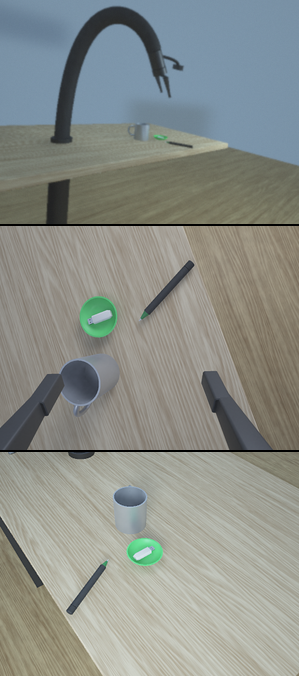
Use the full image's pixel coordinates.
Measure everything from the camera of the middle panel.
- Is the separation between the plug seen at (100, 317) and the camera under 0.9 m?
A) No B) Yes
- B) Yes
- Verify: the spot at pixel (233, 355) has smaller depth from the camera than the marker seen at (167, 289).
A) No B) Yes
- A) No
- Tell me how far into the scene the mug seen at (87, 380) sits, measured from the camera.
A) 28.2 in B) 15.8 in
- B) 15.8 in
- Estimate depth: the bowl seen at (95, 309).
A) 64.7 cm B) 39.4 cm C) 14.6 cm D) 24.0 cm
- B) 39.4 cm
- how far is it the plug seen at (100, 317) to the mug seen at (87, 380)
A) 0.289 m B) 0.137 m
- B) 0.137 m
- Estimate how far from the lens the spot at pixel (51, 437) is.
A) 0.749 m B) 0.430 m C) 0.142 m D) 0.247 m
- B) 0.430 m
